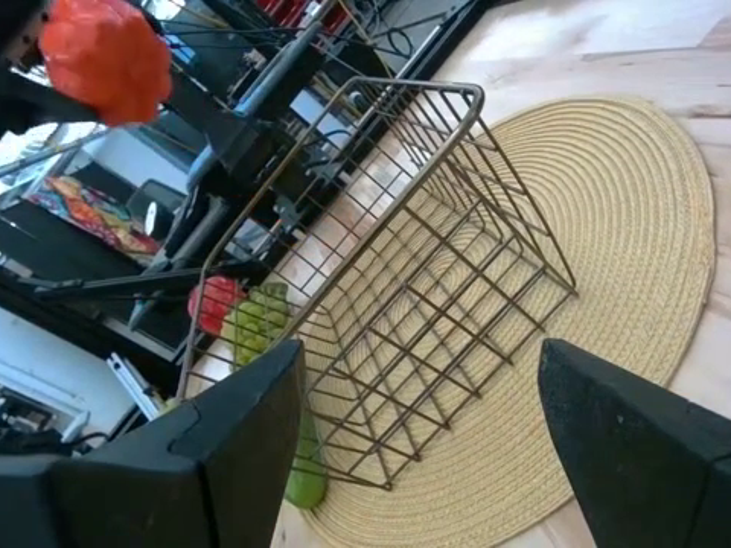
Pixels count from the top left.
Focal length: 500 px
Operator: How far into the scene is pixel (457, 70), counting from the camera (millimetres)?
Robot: 658 mm.
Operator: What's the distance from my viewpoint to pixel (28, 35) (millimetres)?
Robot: 341 mm.
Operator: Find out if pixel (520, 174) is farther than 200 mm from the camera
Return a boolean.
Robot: True
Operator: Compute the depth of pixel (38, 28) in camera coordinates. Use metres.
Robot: 0.343 m.
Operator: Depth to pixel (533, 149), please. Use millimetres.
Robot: 387 mm.
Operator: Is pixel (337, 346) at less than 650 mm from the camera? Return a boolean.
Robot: True
